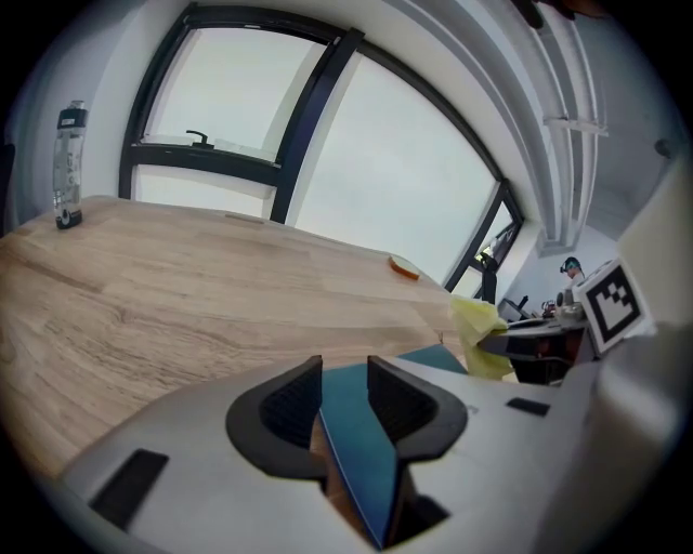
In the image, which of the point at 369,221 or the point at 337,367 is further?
the point at 369,221

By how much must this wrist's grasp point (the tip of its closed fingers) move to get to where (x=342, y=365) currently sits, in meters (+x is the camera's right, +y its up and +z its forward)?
(-0.011, -0.034, 0.040)

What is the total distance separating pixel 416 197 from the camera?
0.990 metres

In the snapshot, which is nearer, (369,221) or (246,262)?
(246,262)

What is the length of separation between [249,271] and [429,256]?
54.58 inches

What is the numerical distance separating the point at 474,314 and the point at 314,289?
22.3 cm

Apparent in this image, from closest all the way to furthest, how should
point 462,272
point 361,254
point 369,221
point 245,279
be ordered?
point 245,279 < point 361,254 < point 369,221 < point 462,272

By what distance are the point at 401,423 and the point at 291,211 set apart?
3.045 ft

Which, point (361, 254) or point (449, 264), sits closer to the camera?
point (361, 254)

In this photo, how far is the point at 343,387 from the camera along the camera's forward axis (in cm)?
11.9

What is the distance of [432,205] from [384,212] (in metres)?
0.411

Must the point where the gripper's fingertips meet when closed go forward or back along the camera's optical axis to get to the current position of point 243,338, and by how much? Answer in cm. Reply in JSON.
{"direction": "forward", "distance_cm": 2.2}

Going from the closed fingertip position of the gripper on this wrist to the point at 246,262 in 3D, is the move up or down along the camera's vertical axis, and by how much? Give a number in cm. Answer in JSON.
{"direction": "up", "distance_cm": 7.7}

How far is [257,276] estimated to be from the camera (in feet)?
0.724

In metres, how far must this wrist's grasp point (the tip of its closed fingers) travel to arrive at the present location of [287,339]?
0.079

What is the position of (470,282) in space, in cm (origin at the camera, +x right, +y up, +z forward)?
(140.0, -6.5, 157.1)

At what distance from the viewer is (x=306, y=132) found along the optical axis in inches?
22.45

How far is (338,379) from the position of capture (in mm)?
124

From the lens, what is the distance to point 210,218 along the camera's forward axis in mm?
341

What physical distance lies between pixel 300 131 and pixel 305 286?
73.5cm

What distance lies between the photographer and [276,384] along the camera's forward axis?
58 mm

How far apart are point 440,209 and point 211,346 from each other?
4.645 ft

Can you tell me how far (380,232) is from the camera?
1.044 metres

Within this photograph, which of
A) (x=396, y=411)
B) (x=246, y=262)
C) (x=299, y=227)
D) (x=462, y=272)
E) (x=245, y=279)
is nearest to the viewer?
(x=396, y=411)

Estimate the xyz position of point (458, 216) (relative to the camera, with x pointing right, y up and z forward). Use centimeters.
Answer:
(96.3, 51.5, 118.4)

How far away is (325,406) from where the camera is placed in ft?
0.330

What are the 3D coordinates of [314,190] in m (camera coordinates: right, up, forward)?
(-0.165, 0.462, 0.805)
